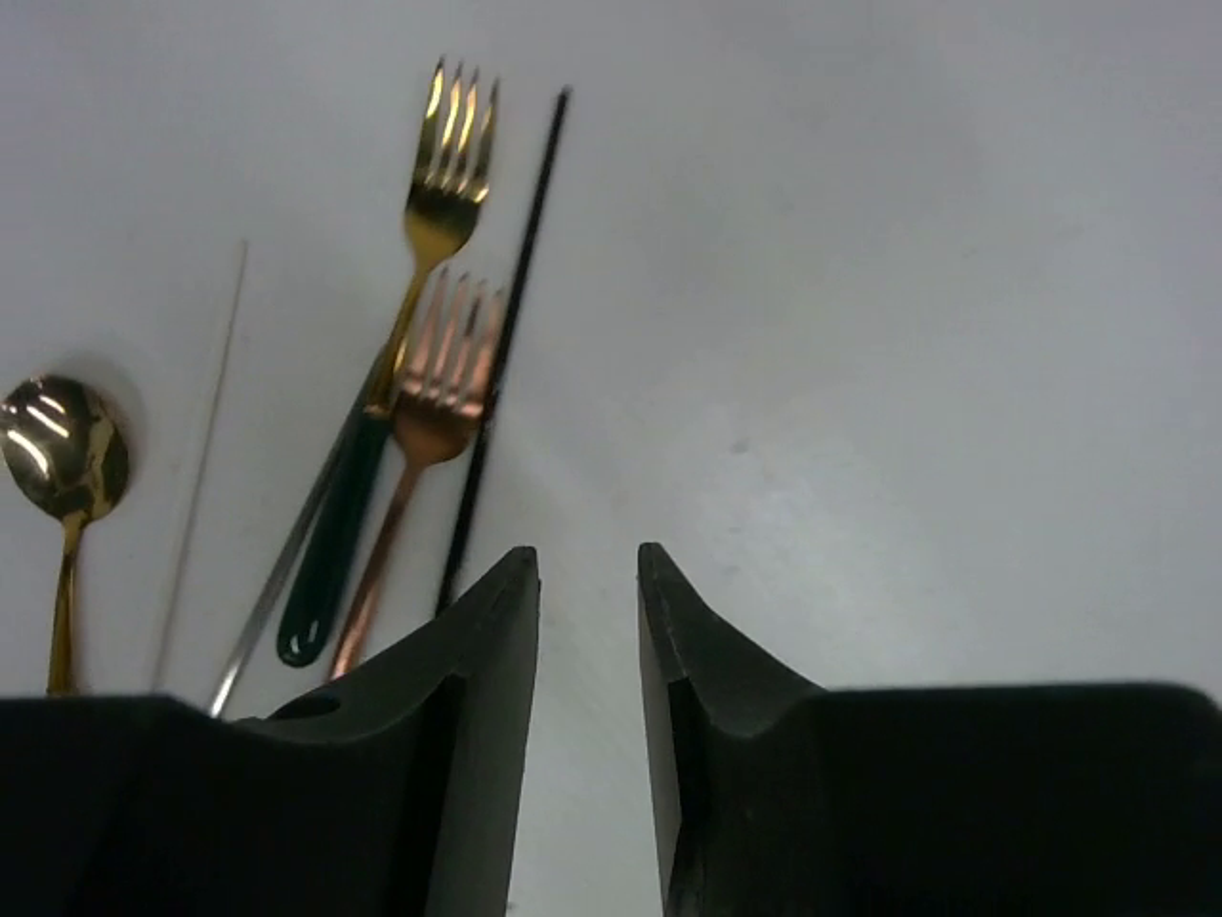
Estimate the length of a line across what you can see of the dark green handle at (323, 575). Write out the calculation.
Actual size ≈ 8.3 cm
Edge pixels: (293, 666), (375, 420)
Apparent size = √((375 − 293)² + (666 − 420)²) = 259 px
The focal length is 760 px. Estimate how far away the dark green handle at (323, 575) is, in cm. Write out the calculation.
Distance from the camera = focal length × actual size / apparent size = 760 × 8.3 / 259 = 24.4 cm
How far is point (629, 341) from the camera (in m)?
0.245
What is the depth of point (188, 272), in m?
0.236
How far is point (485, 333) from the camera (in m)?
0.241
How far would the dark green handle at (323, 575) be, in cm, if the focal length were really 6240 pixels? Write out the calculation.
Distance from the camera = focal length × actual size / apparent size = 6240 × 8.3 / 259 = 200.0 cm
